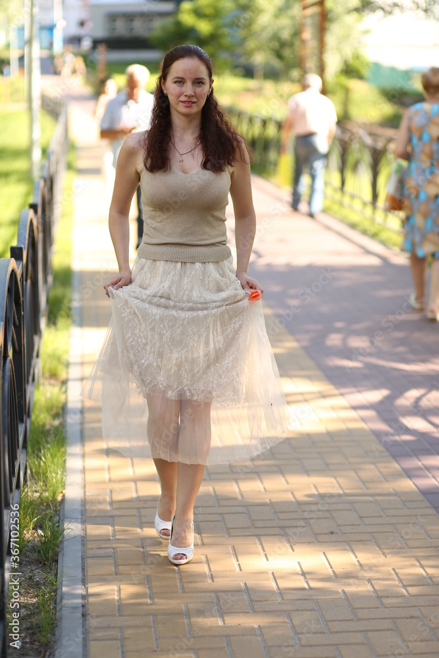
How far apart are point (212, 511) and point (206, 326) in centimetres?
180

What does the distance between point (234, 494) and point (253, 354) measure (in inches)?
72.9

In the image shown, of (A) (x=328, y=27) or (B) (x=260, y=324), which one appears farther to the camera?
(A) (x=328, y=27)

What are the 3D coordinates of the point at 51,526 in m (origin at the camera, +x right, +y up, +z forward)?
(-0.75, -0.89, 7.65)

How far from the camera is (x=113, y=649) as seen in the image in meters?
6.07

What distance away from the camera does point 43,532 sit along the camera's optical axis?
7660mm

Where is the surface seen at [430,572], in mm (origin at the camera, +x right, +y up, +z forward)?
(899, -1037, 7242)

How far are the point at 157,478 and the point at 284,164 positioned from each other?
24444 mm

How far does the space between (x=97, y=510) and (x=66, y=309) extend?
6.82 meters

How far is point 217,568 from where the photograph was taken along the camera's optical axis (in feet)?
23.7

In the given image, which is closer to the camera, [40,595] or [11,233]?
[40,595]

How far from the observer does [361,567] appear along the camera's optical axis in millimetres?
7301

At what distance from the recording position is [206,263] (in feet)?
22.3

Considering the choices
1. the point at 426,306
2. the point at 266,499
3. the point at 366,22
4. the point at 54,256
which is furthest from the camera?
the point at 366,22

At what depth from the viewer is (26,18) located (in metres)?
34.3

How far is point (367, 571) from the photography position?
7.23 meters

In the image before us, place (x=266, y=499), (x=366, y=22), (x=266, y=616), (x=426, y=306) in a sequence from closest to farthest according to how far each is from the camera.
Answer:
(x=266, y=616) < (x=266, y=499) < (x=426, y=306) < (x=366, y=22)

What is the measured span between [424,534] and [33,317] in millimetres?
4147

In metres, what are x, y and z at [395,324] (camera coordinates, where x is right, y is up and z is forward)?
(1.55, 0.04, 14.93)

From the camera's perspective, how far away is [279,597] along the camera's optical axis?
6812 millimetres

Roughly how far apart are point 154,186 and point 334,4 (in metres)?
48.8

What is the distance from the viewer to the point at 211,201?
668 centimetres
